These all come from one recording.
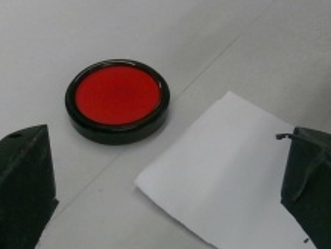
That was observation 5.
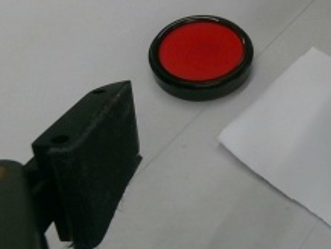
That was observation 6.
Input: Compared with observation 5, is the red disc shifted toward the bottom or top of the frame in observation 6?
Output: top
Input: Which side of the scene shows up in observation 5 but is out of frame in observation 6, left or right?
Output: right
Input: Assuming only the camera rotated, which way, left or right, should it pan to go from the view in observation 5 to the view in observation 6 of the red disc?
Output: left
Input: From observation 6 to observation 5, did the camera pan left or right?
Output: right
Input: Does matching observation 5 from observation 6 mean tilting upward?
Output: yes
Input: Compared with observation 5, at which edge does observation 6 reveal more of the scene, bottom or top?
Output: bottom
